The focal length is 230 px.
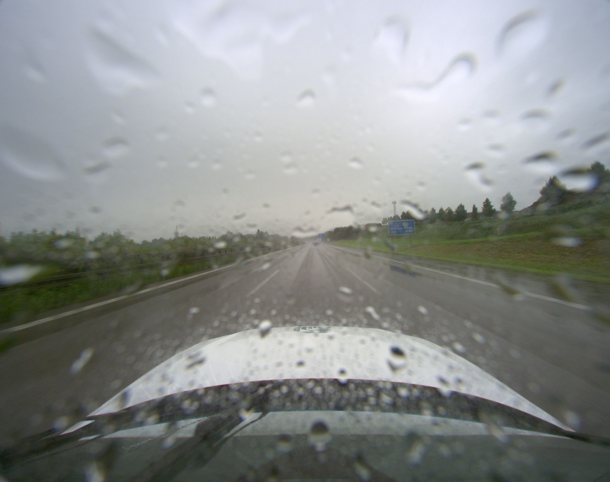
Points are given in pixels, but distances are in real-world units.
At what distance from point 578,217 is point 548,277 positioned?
3522 cm

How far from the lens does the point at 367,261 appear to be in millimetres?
32079

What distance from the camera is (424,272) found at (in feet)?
98.6

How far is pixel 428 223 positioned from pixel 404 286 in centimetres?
2616

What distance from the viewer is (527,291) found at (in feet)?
20.6

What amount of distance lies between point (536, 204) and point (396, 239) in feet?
206

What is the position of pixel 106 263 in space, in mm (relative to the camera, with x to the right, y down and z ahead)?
(-6940, 791, 7823)

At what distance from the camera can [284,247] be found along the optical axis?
50.0 m

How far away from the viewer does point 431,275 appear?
2969 cm

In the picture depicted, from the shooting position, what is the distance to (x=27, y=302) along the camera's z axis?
16.7ft

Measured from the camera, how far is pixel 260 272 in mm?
11353

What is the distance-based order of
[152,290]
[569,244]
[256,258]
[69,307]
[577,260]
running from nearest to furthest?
[69,307]
[152,290]
[577,260]
[569,244]
[256,258]

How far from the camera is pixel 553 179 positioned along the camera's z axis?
113ft

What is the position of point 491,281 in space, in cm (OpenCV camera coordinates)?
(608, 139, 760)

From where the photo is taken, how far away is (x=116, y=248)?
7700mm

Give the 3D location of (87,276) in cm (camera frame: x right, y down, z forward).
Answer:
(-644, 105, 664)

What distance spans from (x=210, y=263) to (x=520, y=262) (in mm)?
18714

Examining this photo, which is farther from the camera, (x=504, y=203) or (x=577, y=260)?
(x=504, y=203)

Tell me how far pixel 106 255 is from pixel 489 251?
2244 centimetres

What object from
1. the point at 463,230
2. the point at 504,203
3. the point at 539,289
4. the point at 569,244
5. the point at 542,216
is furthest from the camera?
the point at 463,230

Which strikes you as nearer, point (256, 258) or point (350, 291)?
point (350, 291)

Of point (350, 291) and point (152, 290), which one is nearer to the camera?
point (350, 291)

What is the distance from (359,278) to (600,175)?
45535 mm
